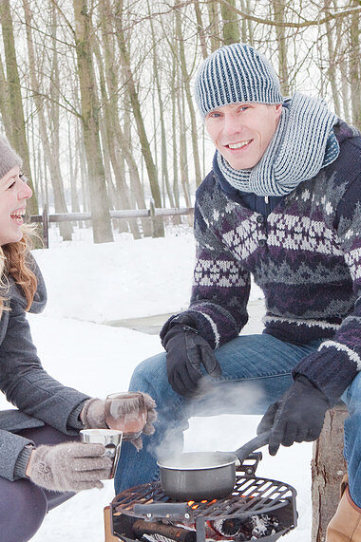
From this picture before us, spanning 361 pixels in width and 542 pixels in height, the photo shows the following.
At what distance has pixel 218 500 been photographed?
2085mm

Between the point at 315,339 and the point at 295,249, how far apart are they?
33 centimetres

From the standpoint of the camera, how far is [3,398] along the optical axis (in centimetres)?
481

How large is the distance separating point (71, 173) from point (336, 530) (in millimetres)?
43428

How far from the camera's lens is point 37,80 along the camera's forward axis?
21.1 meters

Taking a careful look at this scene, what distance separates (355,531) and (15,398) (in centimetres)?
116

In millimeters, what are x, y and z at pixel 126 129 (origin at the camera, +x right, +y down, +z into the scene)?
(-1697, -4415, 26297)

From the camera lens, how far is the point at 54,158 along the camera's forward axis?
88.9ft

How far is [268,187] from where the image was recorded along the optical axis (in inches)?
105

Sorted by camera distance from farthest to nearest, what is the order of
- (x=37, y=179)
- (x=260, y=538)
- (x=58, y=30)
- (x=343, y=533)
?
(x=37, y=179) > (x=58, y=30) > (x=343, y=533) > (x=260, y=538)

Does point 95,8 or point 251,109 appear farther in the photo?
point 95,8

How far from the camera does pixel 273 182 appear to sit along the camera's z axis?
266cm

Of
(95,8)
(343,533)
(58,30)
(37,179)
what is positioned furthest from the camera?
(37,179)

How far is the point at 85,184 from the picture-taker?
1593 inches

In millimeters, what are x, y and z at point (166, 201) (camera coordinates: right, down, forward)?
(-752, -3673, 44601)

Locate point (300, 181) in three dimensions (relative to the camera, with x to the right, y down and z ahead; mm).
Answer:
(377, -278, 2656)

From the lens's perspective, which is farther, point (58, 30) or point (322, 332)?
point (58, 30)

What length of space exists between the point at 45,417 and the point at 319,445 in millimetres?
918

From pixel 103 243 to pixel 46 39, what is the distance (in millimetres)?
10789

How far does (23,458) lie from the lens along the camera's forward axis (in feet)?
7.30

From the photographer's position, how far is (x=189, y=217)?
24.9 m

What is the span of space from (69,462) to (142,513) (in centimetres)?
27
